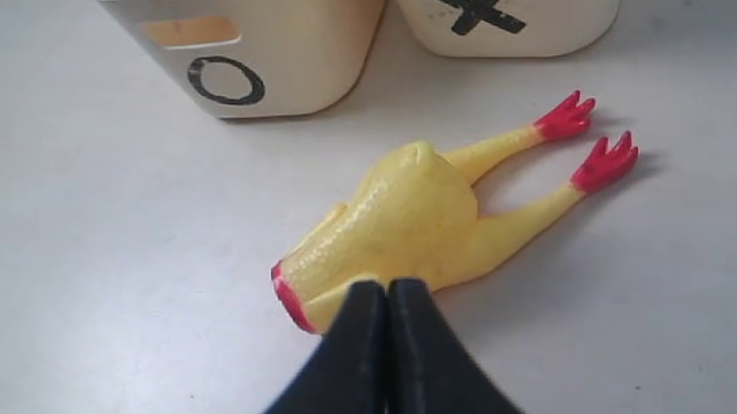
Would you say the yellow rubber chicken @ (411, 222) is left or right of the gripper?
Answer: Right
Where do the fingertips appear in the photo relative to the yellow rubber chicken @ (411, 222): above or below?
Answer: Below
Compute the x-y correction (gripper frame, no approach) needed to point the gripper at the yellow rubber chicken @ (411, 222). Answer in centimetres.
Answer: Right by 1.6cm / down by 9.3cm
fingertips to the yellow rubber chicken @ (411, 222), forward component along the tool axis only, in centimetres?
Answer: Approx. 22.7cm
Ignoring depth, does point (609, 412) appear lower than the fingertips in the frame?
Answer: Yes
